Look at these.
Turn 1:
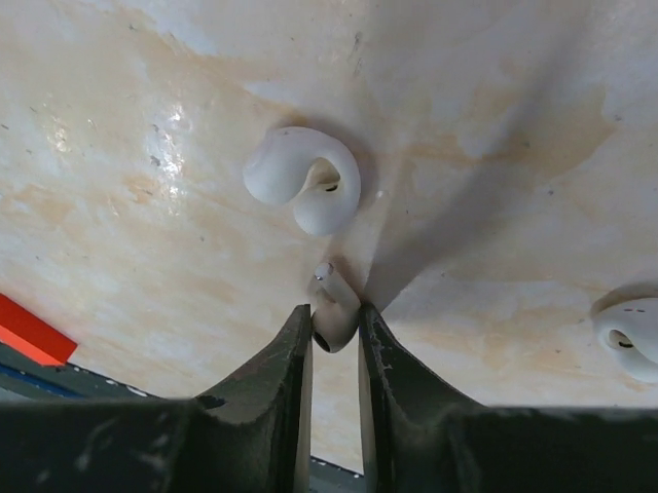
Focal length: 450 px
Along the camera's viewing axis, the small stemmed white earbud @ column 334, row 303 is 136 millimeters out.
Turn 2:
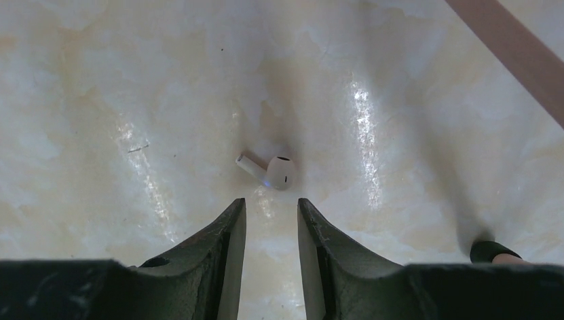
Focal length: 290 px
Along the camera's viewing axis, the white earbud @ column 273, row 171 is 154 millimeters out.
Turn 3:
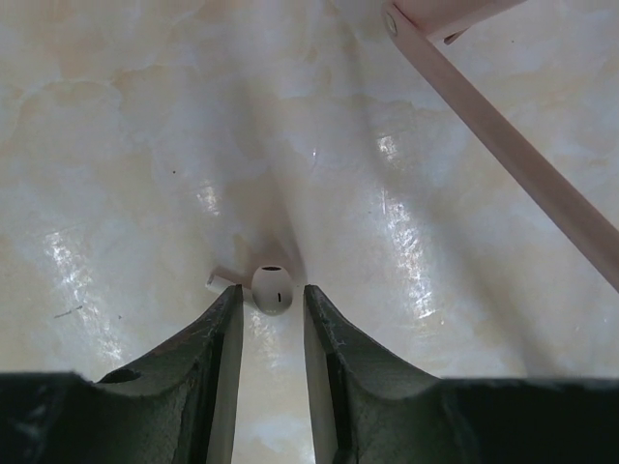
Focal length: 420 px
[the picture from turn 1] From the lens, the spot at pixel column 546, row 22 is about 70 millimeters away.
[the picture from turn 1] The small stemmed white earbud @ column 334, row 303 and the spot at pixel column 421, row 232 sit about 37 millimeters from each other.
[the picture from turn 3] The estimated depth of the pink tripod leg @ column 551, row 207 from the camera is 73 millimeters.
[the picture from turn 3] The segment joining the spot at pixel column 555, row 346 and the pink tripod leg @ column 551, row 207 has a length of 125 millimeters.
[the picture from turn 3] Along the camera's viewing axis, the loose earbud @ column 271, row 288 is 152 millimeters out.
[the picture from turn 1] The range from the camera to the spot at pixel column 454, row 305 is 133 millimeters.
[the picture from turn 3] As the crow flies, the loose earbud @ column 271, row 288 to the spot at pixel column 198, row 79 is 76 millimeters.
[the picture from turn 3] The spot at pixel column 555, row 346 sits 172 millimeters from the camera.
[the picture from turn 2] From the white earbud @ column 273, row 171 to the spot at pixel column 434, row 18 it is 104 millimeters.
